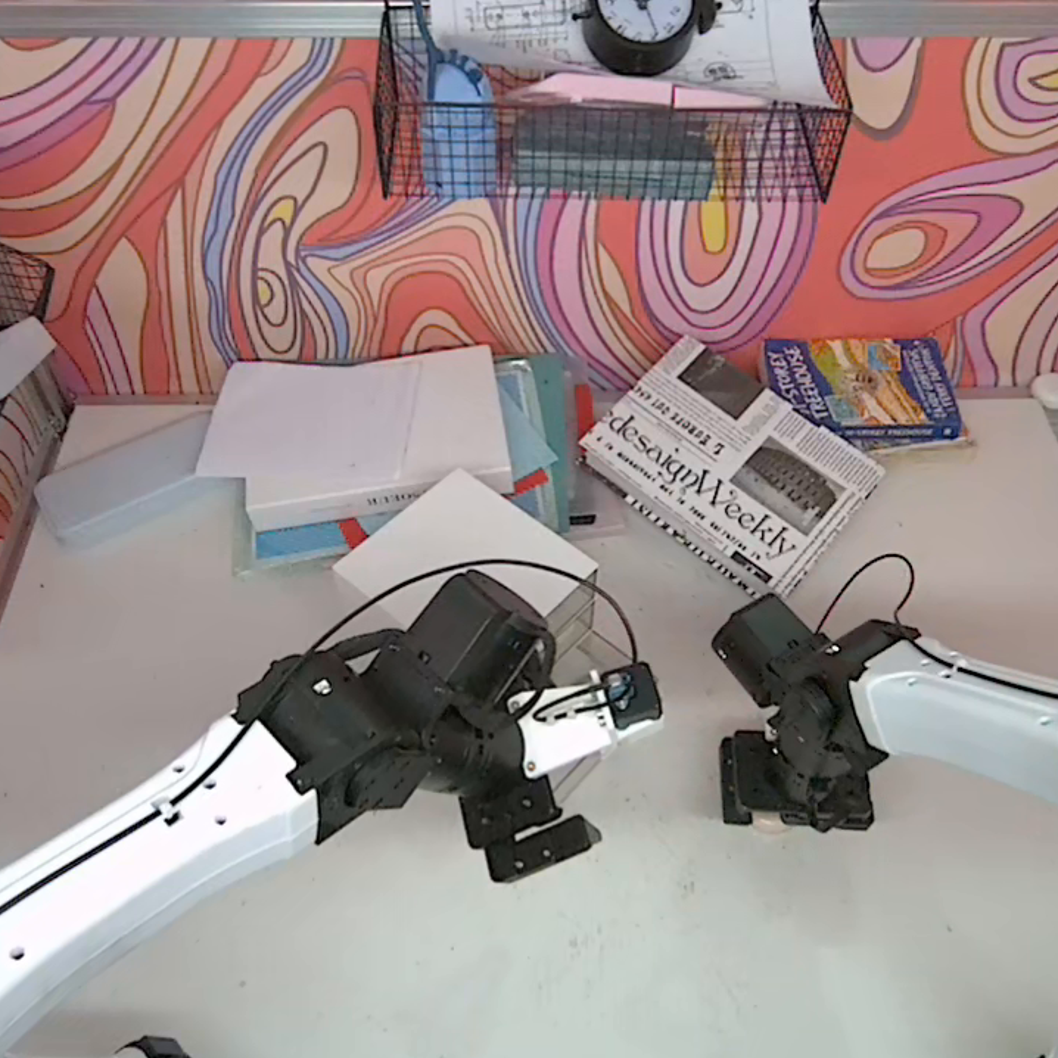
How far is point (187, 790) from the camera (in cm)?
48.8
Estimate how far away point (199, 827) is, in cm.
47.7
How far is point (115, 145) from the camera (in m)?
1.028
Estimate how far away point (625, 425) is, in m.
1.092
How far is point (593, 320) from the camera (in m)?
1.195
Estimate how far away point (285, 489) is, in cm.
107.1
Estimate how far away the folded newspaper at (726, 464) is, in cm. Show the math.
Real size ≈ 23.6 cm
Edges: (630, 394), (822, 533)
Apparent size = √((822 − 630)² + (533 − 394)²) = 237 px
Focal length ≈ 1080 px
Distance = focal length × real size / apparent size = 1080 × 23.6 / 237 = 107.5 cm
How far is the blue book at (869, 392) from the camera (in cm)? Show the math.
Real size ≈ 18.3 cm
Edges: (784, 395), (954, 389)
Apparent size = √((954 − 784)² + (395 − 389)²) = 170 px
Distance = focal length × real size / apparent size = 1080 × 18.3 / 170 = 116.3 cm
